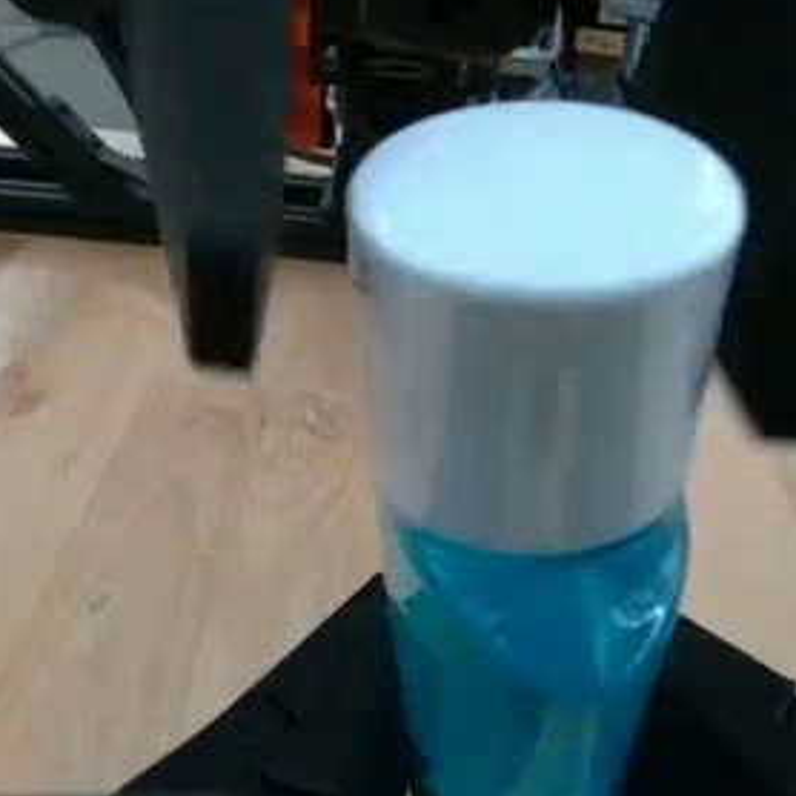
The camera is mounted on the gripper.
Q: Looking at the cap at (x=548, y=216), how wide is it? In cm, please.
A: 2.1 centimetres
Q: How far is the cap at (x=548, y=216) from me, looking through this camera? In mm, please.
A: 51 millimetres
